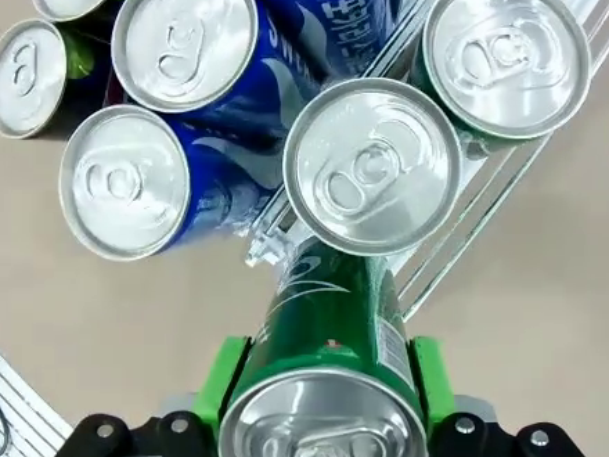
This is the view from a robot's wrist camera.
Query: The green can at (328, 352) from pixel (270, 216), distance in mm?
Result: Around 185 mm, point to point.
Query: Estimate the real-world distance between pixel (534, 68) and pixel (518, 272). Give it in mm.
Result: It's about 170 mm.
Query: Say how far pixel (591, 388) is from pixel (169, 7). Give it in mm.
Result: They're about 313 mm apart.
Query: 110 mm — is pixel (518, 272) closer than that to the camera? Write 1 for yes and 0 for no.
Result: 0
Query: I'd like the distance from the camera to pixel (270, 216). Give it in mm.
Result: Roughly 288 mm from the viewpoint.
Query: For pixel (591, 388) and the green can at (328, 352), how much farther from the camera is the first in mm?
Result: 164 mm, approximately.
